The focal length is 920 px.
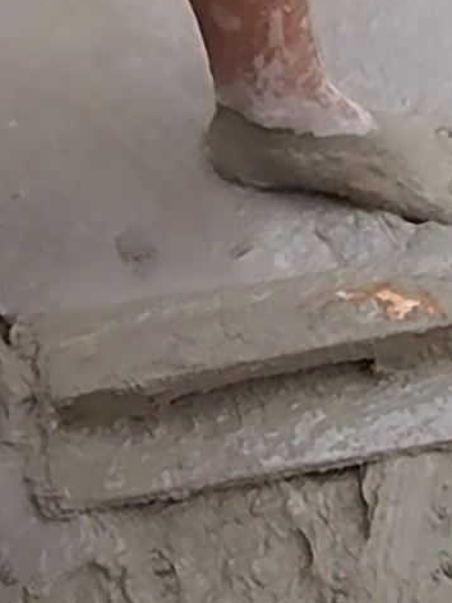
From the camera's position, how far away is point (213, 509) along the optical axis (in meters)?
0.647

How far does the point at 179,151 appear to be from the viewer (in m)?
0.796

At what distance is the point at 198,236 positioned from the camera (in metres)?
0.747

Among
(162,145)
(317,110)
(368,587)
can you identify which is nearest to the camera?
(368,587)

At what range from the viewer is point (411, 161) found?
74.3 cm

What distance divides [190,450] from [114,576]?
9.9 cm

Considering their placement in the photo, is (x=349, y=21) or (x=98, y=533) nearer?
(x=98, y=533)

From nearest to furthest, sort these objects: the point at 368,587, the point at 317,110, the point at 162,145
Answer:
the point at 368,587 < the point at 317,110 < the point at 162,145

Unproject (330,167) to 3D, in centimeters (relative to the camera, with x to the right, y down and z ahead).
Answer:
(8.2, -10.3, 72.5)

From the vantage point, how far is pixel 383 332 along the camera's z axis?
0.611 m

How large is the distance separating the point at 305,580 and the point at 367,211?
306 mm

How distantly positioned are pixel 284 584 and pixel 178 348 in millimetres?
178

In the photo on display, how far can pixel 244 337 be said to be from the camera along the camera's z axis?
61.8 centimetres

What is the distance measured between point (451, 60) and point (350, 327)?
0.337 m

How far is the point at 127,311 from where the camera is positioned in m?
0.714

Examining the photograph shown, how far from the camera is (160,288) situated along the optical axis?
28.48 inches

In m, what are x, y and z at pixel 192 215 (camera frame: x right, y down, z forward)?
(-0.027, -0.069, 0.759)

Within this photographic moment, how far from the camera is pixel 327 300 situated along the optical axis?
0.633 meters

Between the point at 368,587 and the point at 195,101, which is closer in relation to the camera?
the point at 368,587

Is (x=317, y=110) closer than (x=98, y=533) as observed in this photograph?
No

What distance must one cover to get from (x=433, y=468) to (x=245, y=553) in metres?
0.148

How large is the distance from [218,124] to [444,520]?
14.27 inches

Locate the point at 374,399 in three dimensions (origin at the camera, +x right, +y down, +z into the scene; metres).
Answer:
(0.108, 0.071, 0.657)
